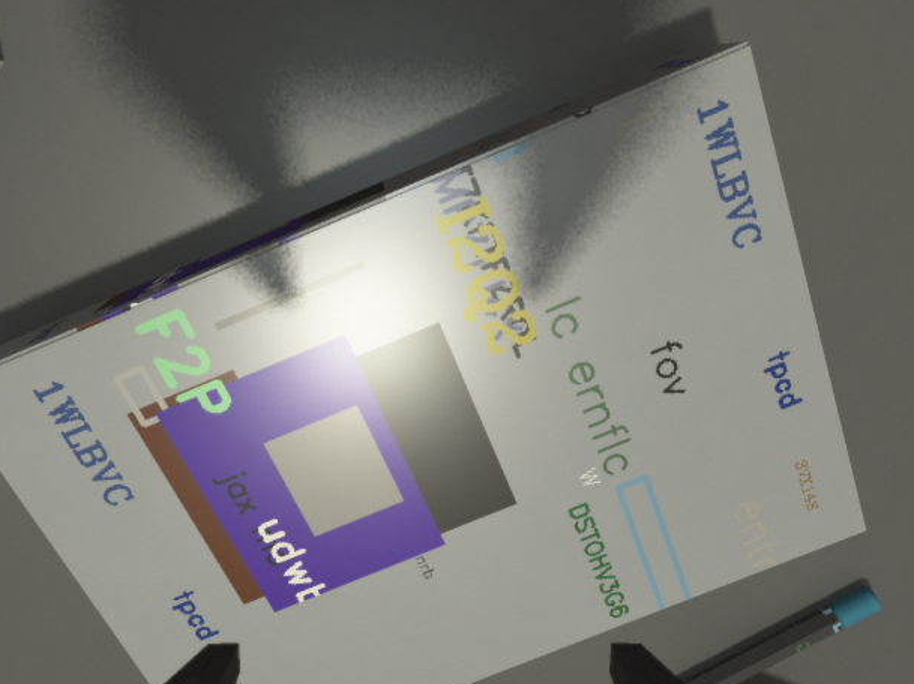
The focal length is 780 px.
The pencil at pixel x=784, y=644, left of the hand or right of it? Going by the photo, right.
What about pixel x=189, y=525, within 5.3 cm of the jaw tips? no
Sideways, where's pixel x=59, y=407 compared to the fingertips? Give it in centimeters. 9.0 cm left, approximately.
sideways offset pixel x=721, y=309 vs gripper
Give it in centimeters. Just about 7.4 cm right.
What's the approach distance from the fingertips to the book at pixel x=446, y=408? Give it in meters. 0.093 m from the fingertips.
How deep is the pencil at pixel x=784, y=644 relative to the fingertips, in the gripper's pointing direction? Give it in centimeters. The pencil at pixel x=784, y=644: 13.6 cm.
